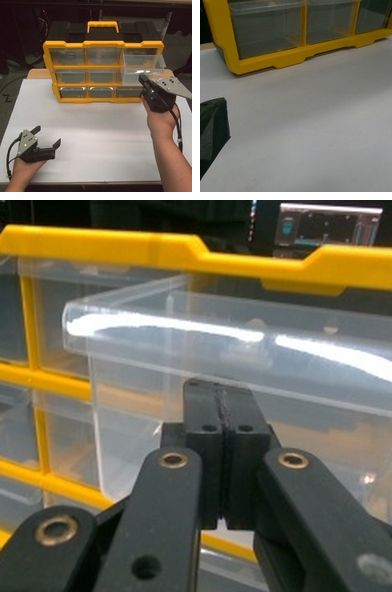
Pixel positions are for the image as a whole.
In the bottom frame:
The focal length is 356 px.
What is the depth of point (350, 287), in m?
0.166
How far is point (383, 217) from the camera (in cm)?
120.3
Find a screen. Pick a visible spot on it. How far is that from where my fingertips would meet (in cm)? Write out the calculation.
Where the fingertips would meet: at (212, 423), depth ~ 11.2 cm
Screen: at (328, 224), depth ~ 130.6 cm
Forward = object depth - fingertip depth = 130.6 - 11.2 = 119.4 cm
Right of the fingertips ~ 53.2 cm
Down from the fingertips ~ -64.5 cm
Straight-line distance = sqrt(forward**2 + right**2 + down**2) = sqrt(119.4**2 + 53.2**2 + (-64.5)**2) = 145.8 cm
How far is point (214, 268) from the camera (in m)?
0.185
